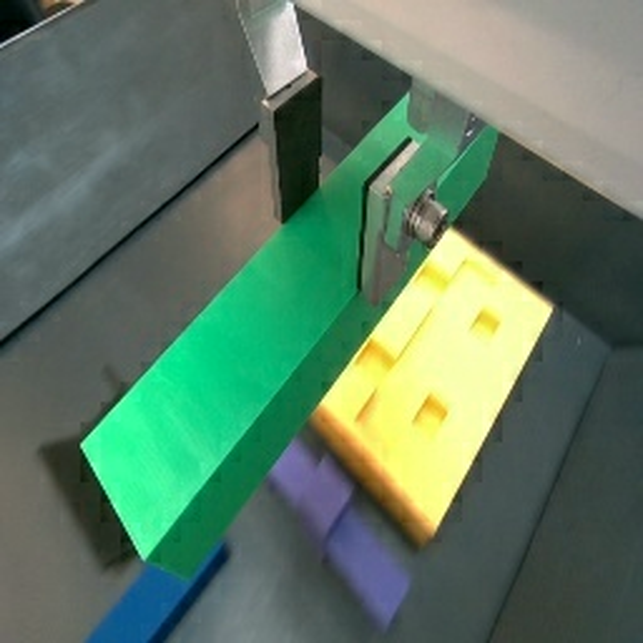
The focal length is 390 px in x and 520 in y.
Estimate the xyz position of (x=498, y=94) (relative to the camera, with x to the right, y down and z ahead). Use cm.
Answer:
(3.2, -2.9, 6.7)

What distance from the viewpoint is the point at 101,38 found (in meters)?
0.50

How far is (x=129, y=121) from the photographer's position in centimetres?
52.4

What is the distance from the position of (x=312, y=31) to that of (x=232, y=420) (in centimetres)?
53.5

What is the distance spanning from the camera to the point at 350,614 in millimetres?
348

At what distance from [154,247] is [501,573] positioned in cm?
49.1

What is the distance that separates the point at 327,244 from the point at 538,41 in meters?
0.10

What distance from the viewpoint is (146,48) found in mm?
531

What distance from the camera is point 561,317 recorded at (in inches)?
18.68

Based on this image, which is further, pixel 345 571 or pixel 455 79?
pixel 345 571

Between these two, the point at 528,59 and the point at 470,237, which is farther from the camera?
the point at 470,237

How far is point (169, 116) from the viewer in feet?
1.81

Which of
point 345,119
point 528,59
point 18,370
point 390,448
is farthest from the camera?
point 345,119

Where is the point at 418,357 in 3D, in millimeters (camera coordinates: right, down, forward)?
(107, 28, 403)

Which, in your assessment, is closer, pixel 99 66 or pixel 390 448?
pixel 390 448

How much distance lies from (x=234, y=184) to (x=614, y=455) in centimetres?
51.4

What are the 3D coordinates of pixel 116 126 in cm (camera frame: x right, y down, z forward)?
(-26.2, -19.4, 51.6)

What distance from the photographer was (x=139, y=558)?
361 millimetres

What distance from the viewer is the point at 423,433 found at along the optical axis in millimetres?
386

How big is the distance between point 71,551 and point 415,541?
0.33 metres

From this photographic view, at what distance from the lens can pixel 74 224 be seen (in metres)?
0.49

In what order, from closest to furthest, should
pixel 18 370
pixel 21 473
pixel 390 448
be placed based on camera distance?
pixel 390 448 < pixel 21 473 < pixel 18 370

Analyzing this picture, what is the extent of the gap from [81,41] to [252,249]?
290 millimetres
